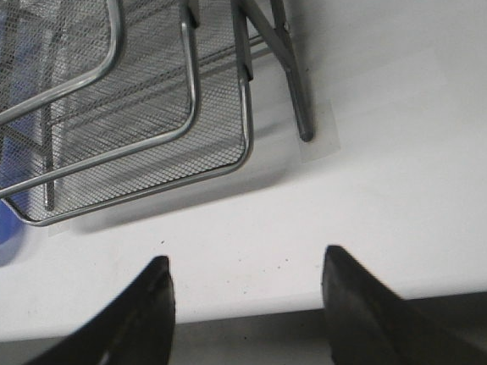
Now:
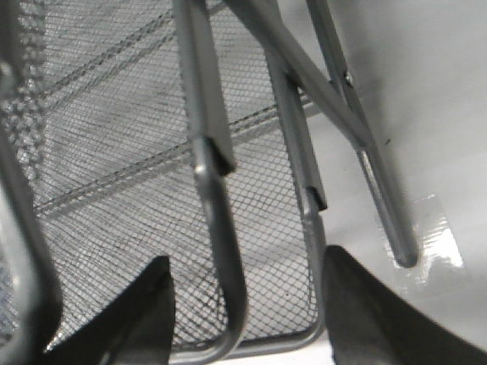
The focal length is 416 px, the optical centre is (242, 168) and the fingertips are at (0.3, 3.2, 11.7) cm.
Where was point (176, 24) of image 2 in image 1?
out of view
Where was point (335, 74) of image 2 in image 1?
[278, 23]
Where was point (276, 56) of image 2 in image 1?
out of view
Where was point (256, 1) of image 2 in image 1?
out of view
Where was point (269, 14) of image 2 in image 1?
out of view
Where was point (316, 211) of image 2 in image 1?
[246, 81]
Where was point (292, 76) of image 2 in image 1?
[242, 8]
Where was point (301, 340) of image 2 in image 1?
[234, 165]
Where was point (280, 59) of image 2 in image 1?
out of view
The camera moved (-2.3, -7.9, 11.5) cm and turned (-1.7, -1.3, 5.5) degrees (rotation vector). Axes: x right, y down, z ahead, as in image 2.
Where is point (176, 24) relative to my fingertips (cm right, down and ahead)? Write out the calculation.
In image 1: out of view, so can't triangulate
Depth by eye ~ 11.1 cm
Right of the camera = (x - centre x) * depth / focal length = (176 - 242) * 11.1 / 416 = -1.8 cm
Down from the camera = (y - centre y) * depth / focal length = (24 - 168) * 11.1 / 416 = -3.8 cm
Offset = (right, down, depth) - fingertips = (-1.8, -3.8, 11.1) - (0.3, 3.2, 11.7) = (-2.1, -7.0, -0.6) cm
Between the fingers? no
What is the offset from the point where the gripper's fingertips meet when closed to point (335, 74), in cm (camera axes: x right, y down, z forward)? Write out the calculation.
In image 1: (278, 23)
Lens distortion: small
With the camera's turn undone = (278, 23) rotated by (1.7, 1.3, -5.5) degrees = (273, 5)
Parallax in y = 5 - 74 = -69 px
Pixels from centre = 5 - 168 = -163 px
Depth = (focal length * move down - pixels from centre * move ahead) / parallax = (416 * (-7.9) - (-163) * 11.5) / (-69) = (-3286.4 - (-1874.5)) / (-69) = -1411.9 / (-69) = 20.5 cm
Right of the camera = (x - centre x) * depth / focal length = (335 - 242) * 20.5 / 416 = 4.6 cm
Down from the camera = (y - centre y) * depth / focal length = (74 - 168) * 20.5 / 416 = -4.6 cm
Offset = (right, down, depth) - fingertips = (4.6, -4.6, 20.5) - (0.3, 3.2, 11.7) = (4.3, -7.8, 8.8) cm
Between the fingers? no
